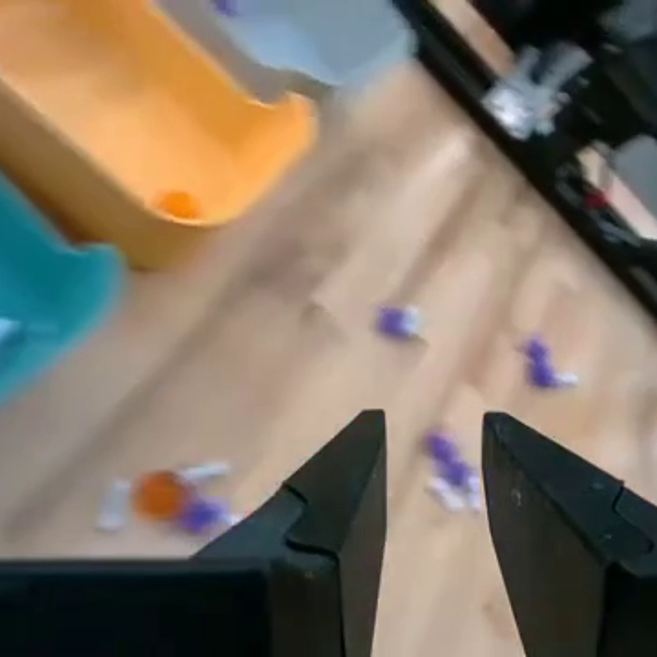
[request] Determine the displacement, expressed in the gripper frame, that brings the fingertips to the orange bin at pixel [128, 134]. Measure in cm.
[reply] 17.2 cm to the left, 4.8 cm up, 29.6 cm forward.
